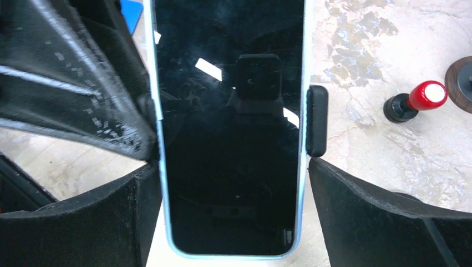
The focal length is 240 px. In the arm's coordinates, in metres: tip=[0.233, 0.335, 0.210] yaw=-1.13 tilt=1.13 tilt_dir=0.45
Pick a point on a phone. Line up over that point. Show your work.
Phone: at (230, 45)
Where the gripper would land: (237, 162)
Offset right in the picture ~ -0.002 m
Offset up in the picture ~ 0.048 m
Picture right, in the arm's axes = (cos(yaw), sin(yaw)) = (cos(-1.13), sin(-1.13)) = (0.427, -0.904)
Picture up, in the arm's axes = (-sin(yaw), cos(yaw)) = (0.904, 0.427)
Move = offset right * picture right + offset up * picture up = -0.002 * (0.427, -0.904) + 0.048 * (0.904, 0.427) = (0.043, 0.022) m
Goal = tip + move = (0.233, 0.335) + (0.043, 0.022) = (0.276, 0.357) m
Distance to move = sqrt(0.043**2 + 0.022**2) = 0.048 m
Lined up to begin with (within 0.02 m)? 0.048 >= 0.02, so no
